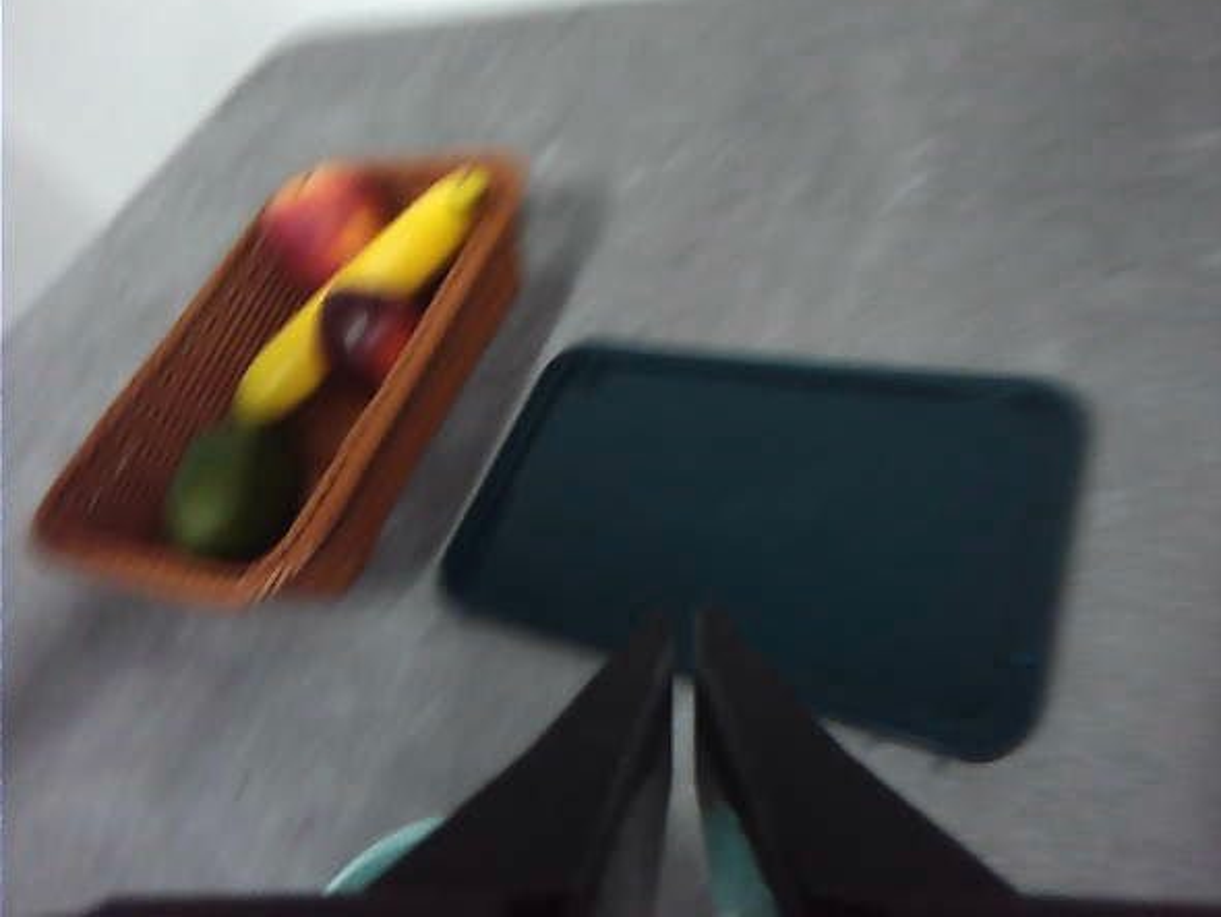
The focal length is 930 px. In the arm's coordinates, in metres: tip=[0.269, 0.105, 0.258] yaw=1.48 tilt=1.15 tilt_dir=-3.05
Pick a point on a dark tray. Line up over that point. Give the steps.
Dark tray: at (785, 526)
Spot straight below the gripper: below the image
Gap right in the image ≈ -0.037 m
Gap up in the image ≈ 0.173 m
Image right, in the arm's axes = (cos(yaw), sin(yaw)) = (cos(1.48), sin(1.48)) = (0.091, 0.996)
Image up, in the arm's axes = (-sin(yaw), cos(yaw)) = (-0.996, 0.091)
Move = gap right * image right + gap up * image up = -0.037 * (0.091, 0.996) + 0.173 * (-0.996, 0.091) = (-0.176, -0.021) m
New position = tip + move = (0.269, 0.105) + (-0.176, -0.021) = (0.093, 0.084) m
Distance to move = sqrt((-0.176)^2 + (-0.021)^2) = 0.177 m
Lined up before moving (within 0.02 m)? 0.177 >= 0.02, so no
